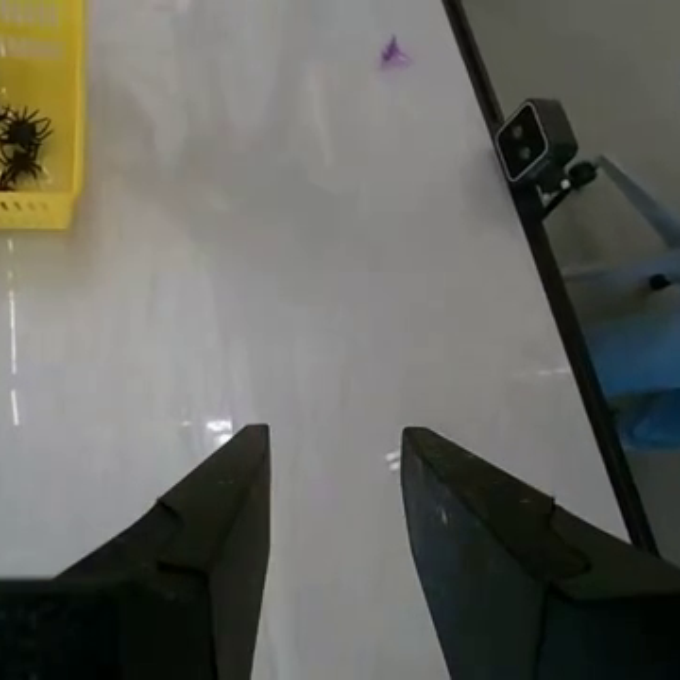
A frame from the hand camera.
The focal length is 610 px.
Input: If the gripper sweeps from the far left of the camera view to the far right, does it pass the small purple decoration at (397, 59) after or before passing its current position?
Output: after
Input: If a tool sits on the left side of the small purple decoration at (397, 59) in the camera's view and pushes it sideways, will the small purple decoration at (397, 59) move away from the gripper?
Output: yes
